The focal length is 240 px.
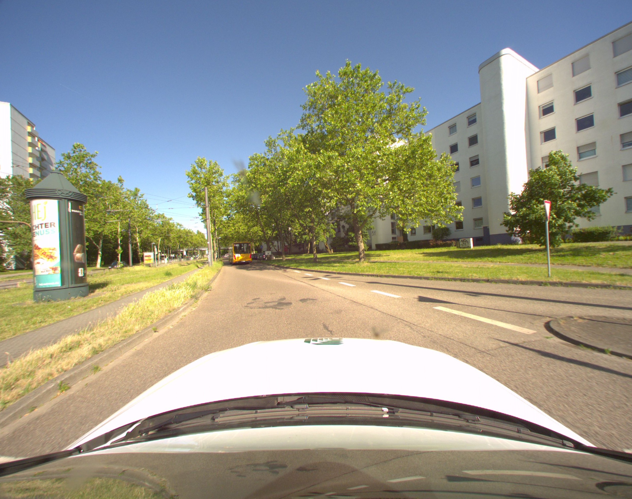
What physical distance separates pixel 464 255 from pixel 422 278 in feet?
35.9

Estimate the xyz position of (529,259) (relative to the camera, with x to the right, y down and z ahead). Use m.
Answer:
(12.95, 0.72, 14.60)

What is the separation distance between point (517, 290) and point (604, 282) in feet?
8.82

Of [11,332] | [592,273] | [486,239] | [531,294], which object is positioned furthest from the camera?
[486,239]

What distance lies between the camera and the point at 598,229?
18855 millimetres

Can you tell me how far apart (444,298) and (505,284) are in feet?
12.1

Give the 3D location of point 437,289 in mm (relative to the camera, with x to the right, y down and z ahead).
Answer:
(4016, 1397, 8110)

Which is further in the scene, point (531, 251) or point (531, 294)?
point (531, 251)

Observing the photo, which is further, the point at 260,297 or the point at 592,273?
the point at 592,273

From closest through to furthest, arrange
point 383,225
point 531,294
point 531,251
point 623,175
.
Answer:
point 531,294, point 531,251, point 623,175, point 383,225

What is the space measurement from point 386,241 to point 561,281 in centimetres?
3521

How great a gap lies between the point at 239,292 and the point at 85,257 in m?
7.24

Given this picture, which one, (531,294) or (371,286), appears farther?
(371,286)

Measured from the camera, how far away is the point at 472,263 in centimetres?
1506

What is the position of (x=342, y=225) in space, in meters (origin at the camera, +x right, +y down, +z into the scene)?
(4.88, -5.01, 52.73)

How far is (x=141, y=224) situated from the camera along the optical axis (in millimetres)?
41632

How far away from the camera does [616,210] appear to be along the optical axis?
21.3 m

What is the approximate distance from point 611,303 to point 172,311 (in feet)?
34.1

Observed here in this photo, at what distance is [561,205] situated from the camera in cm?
1467

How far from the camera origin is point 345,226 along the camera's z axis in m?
58.7

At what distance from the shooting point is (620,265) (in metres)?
10.7

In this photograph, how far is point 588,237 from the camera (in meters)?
19.4

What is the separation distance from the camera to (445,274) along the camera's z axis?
10.9 meters
